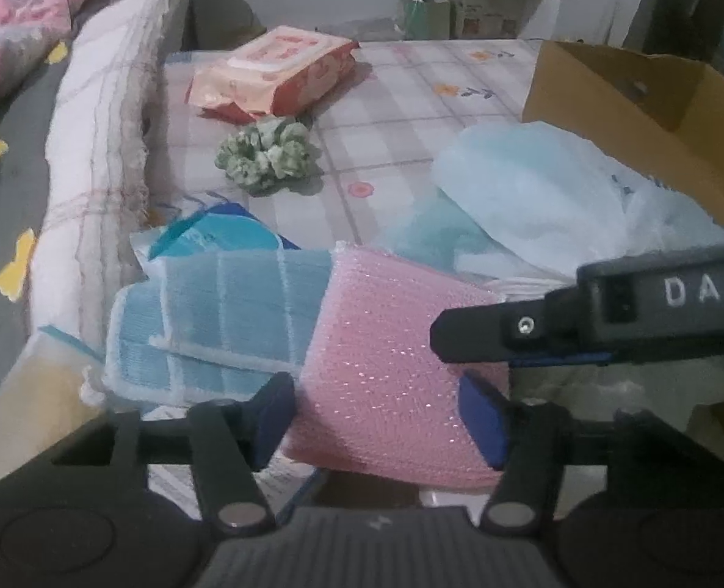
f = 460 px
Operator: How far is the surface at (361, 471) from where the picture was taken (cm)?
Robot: 15.9 cm
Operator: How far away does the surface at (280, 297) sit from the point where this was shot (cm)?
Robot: 20.5 cm
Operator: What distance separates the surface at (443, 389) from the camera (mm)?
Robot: 166 mm
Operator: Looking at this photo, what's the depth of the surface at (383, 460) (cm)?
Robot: 15.7 cm
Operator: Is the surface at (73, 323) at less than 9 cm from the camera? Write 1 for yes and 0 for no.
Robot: 0
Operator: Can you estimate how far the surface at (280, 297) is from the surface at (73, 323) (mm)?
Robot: 122 mm
